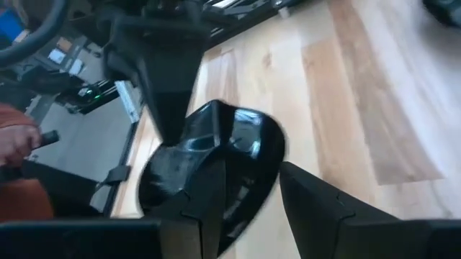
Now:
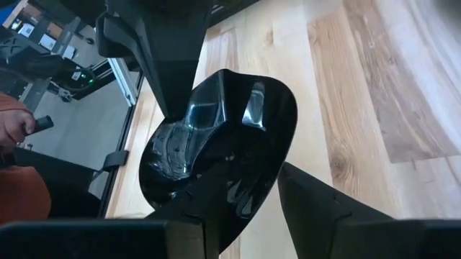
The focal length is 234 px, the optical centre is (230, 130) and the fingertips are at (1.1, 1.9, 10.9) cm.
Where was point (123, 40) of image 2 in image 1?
[125, 70]
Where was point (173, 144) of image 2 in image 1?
[173, 165]
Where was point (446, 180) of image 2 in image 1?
[430, 202]
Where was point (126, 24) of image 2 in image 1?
[127, 59]
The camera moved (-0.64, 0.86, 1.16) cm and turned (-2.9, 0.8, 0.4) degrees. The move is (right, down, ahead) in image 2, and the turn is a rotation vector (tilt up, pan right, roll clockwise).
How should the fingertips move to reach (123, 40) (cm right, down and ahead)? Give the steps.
Same point in image 1: (125, 70)
Lens distortion: small
With the camera's turn undone = (125, 70) rotated by (2.9, -0.8, -0.4) degrees = (119, 58)
Disparity in y = 58 − 40 = 18 px
Pixels from centre = 58 − 130 = -72 px
Depth = (focal length × move down − pixels from centre × move ahead) / disparity = (234 × 0.86 − (-72) × 1.16) / 18 = (201.24 − (-83.52)) / 18 = 284.76 / 18 = 15.8 cm
Right of the camera = (x − centre x) × depth / focal length = (123 − 230) × 15.8 / 234 = -7.2 cm
Down from the camera = (y − centre y) × depth / focal length = (40 − 130) × 15.8 / 234 = -6.1 cm
From the fingertips = (right, down, depth) − fingertips = (-7.2, -6.1, 15.8) − (1.1, 1.9, 10.9) = (-8.3, -8.0, 4.9) cm
If I closed now, would that point be between the fingertips? no
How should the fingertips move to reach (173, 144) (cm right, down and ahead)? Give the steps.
Same point in image 1: (173, 165)
Lens distortion: small
With the camera's turn undone = (173, 165) rotated by (2.9, -0.8, -0.4) degrees = (170, 153)
Disparity in y = 153 − 144 = 9 px, too small to triangulate
Depth by eye ≈ 12.7 cm
Right of the camera = (x − centre x) × depth / focal length = (173 − 230) × 12.7 / 234 = -3.1 cm
Down from the camera = (y − centre y) × depth / focal length = (144 − 130) × 12.7 / 234 = 0.8 cm
From the fingertips = (right, down, depth) − fingertips = (-3.1, 0.8, 12.7) − (1.1, 1.9, 10.9) = (-4.2, -1.1, 1.8) cm
If I closed now, would that point be between the fingertips? no
